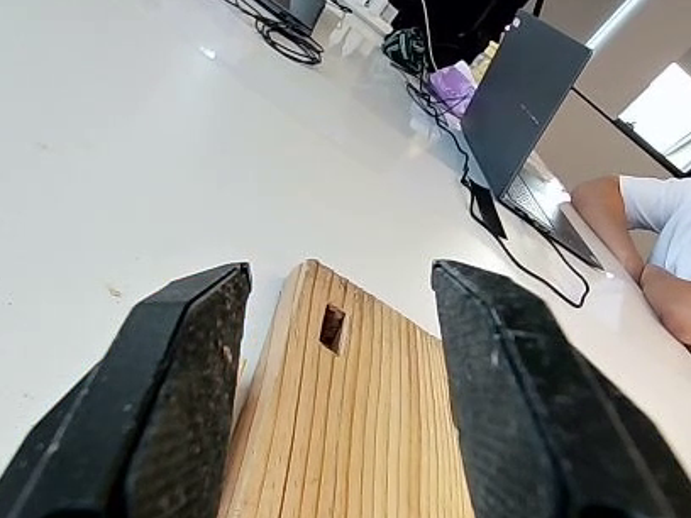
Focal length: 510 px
Question: What depth does the camera see the laptop at <515, 115> at in cm?
Answer: Approx. 81.6 centimeters

Question: Which is closer to where the photo was taken from, the seat board at <353, 466> or point <349, 308>?
Answer: The seat board at <353, 466>

Question: Check whether point <275, 396> lies at a greater depth than point <63, 70>. (yes/no)
Answer: No

Question: Please compute the straight-line distance between the laptop at <515, 115> and point <275, 396>. (Unit: cm)
Answer: Approx. 73.1 centimeters

